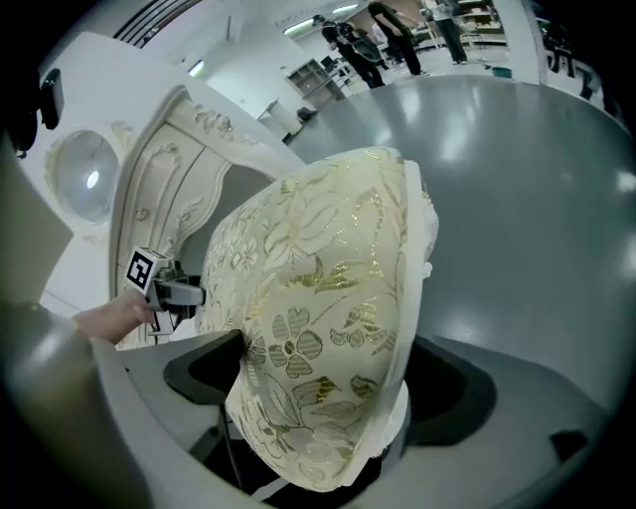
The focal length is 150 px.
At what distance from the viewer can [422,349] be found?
0.220 feet

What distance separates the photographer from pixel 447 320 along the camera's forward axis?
28.2 cm

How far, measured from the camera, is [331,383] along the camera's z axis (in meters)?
0.070
